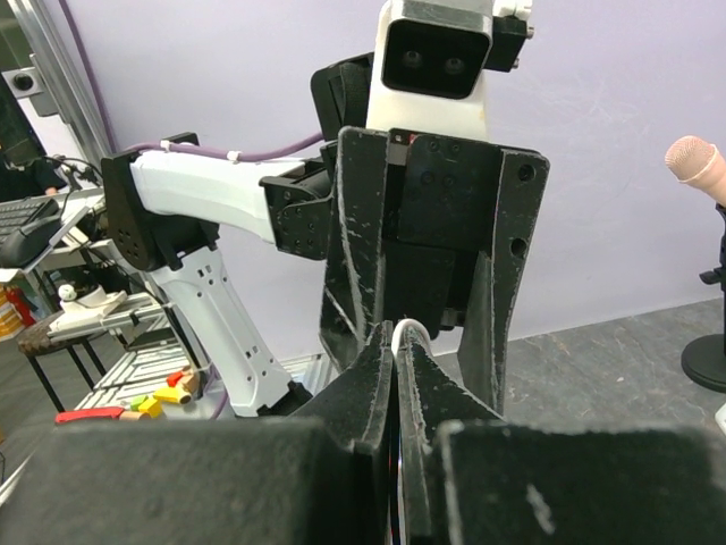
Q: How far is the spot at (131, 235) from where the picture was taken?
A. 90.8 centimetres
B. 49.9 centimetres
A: B. 49.9 centimetres
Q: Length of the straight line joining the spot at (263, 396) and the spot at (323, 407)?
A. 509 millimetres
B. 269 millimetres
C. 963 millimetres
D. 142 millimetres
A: A. 509 millimetres
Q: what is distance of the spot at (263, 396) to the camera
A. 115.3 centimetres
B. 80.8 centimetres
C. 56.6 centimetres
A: C. 56.6 centimetres
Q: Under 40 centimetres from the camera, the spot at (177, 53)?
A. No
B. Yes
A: A. No
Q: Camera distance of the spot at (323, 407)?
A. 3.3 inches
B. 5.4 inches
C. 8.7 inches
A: A. 3.3 inches
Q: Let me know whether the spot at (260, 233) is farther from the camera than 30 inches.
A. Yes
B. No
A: B. No
